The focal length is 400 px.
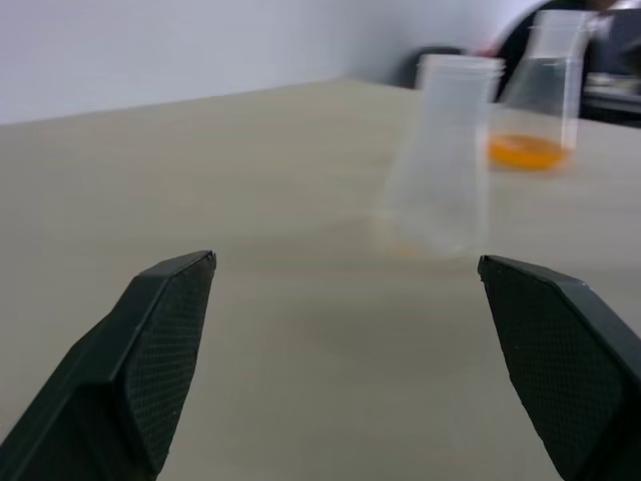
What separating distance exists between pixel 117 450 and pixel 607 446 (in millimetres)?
76

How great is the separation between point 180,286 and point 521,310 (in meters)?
0.07

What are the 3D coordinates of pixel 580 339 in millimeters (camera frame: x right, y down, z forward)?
(43, 16, 65)

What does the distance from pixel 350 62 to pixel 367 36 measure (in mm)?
67

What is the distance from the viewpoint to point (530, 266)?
3.45 inches

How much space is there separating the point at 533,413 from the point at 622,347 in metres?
0.03

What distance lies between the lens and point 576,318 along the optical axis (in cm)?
6.6

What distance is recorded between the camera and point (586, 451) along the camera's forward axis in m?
0.06

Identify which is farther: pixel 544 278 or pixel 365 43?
pixel 365 43

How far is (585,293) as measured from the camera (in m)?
0.07

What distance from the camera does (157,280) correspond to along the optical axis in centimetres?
7.3

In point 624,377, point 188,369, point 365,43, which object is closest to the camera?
point 624,377

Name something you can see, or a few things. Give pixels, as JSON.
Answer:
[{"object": "bottle", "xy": [446, 161]}]

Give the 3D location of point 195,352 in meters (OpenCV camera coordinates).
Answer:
(-0.028, 0.025, 0.088)

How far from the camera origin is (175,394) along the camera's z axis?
0.07 metres

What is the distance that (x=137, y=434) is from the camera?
0.201 feet

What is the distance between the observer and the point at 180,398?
7.8 cm

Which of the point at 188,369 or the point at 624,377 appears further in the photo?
the point at 188,369
